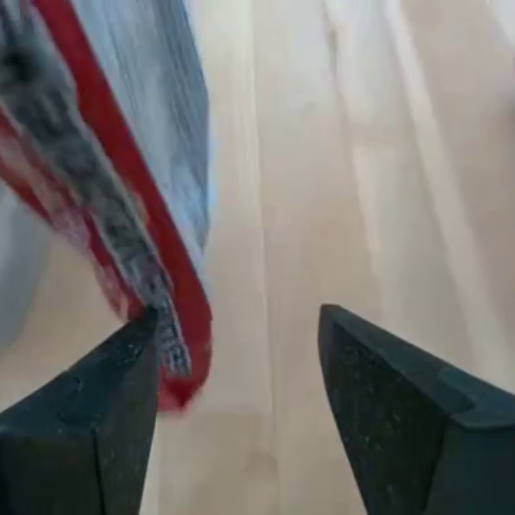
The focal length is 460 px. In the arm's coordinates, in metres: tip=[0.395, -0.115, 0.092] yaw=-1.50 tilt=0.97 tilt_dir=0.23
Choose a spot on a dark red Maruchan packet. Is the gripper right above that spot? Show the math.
Dark red Maruchan packet: pixel (72, 76)
Spot straight below the gripper: (270, 435)
Gap right in the image ~ -0.018 m
Gap up in the image ~ 0.021 m
Image right, in the arm's axes = (cos(yaw), sin(yaw)) = (cos(-1.50), sin(-1.50)) = (0.071, -0.997)
Image up, in the arm's axes = (-sin(yaw), cos(yaw)) = (0.997, 0.071)
Move = gap right * image right + gap up * image up = -0.018 * (0.071, -0.997) + 0.021 * (0.997, 0.071) = (0.020, 0.019) m
Target = tip + move = (0.395, -0.115) + (0.020, 0.019) = (0.415, -0.096) m
Distance to move = sqrt(0.020**2 + 0.019**2) = 0.028 m
Lined up (within 0.02 m)? 0.028 >= 0.02, so no
